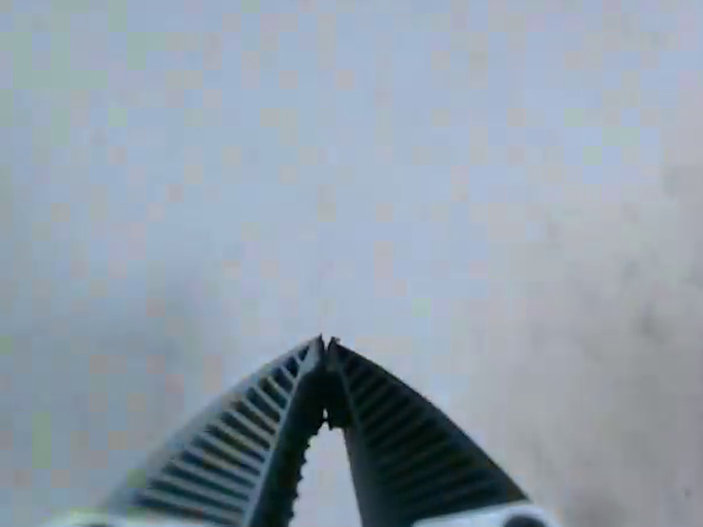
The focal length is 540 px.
Along the viewing direction, how far away is pixel (387,179), in centimeters? Round it. Answer: 19 centimeters, roughly.
Camera-wise, pixel (384,72) or pixel (124,525), which is closer? Answer: Going with pixel (124,525).
I'd like the distance from the camera to pixel (171,272). (in centimeters) Round it. Answer: 17 centimeters, roughly.
